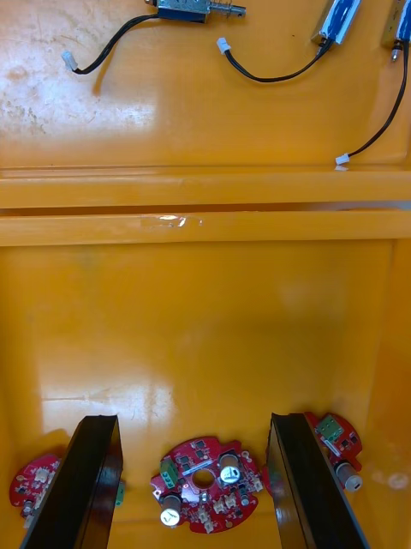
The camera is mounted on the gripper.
lens-to-pixel (271, 75) distance: 21.3 cm.
distance camera to pixel (247, 246): 24.0 cm.
farther target (pixel (19, 360), pixel (362, 205)): Pixel (19, 360).
